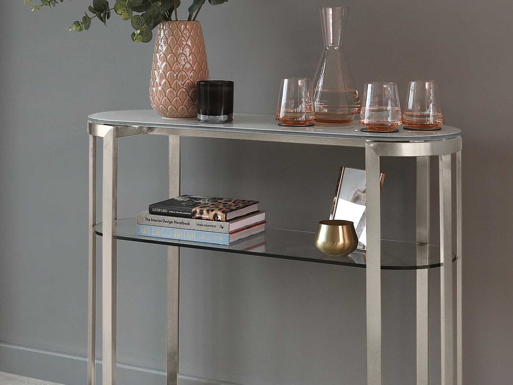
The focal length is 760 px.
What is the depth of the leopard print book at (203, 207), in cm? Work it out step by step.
Edge pixels: (150, 204), (254, 212)
Real size ≈ 29.2 cm
Size in pixels = √((254 - 150)² + (212 - 204)²) = 104 px
Depth = focal length × real size / size in pixels = 760 × 29.2 / 104 = 213.4 cm
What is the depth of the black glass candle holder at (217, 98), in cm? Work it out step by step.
Edge pixels: (215, 80), (215, 122)
Real size ≈ 11.3 cm
Size in pixels = 122 - 80 = 42 px
Depth = focal length × real size / size in pixels = 760 × 11.3 / 42 = 204.5 cm
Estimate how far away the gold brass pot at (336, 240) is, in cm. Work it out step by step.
Edge pixels: (314, 240), (358, 240)
Real size ≈ 11.0 cm
Size in pixels = 358 - 314 = 44 px
Depth = focal length × real size / size in pixels = 760 × 11.0 / 44 = 190.0 cm
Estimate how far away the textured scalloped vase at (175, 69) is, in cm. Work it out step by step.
Edge pixels: (179, 20), (179, 118)
Real size ≈ 26.9 cm
Size in pixels = 118 - 20 = 98 px
Depth = focal length × real size / size in pixels = 760 × 26.9 / 98 = 208.6 cm
